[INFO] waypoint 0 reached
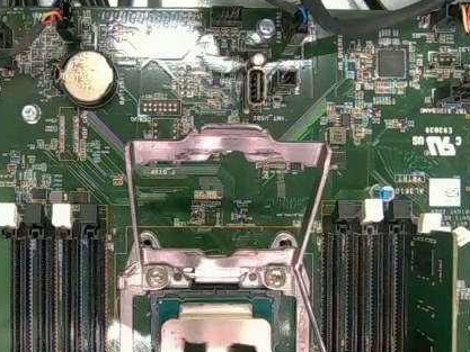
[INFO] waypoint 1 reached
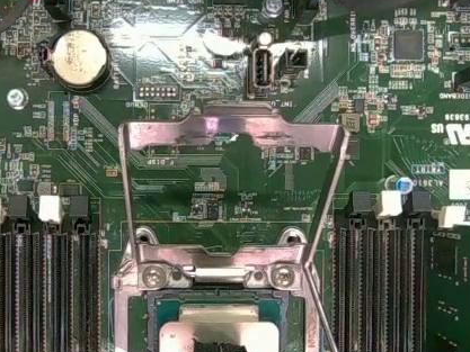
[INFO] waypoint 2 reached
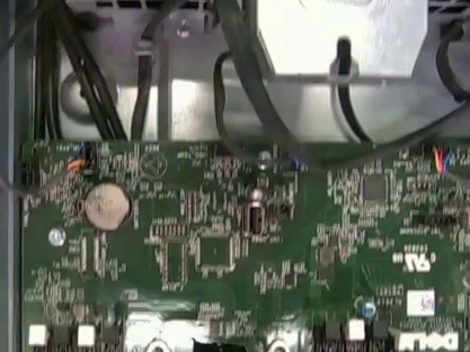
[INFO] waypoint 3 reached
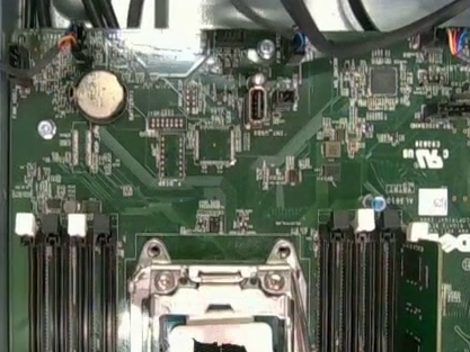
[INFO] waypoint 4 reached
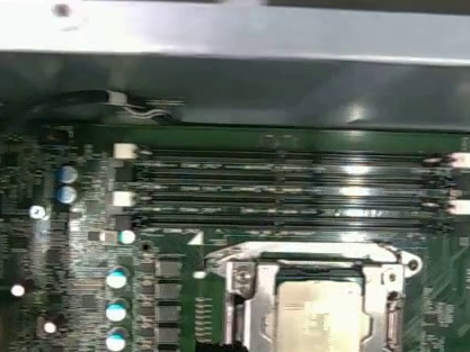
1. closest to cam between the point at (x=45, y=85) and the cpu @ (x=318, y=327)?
the point at (x=45, y=85)
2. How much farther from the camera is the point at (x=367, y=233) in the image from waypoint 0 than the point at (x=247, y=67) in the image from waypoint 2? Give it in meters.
0.043 m
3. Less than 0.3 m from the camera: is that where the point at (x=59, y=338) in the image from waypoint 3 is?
yes
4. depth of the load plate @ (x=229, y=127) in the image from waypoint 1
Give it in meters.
0.119 m
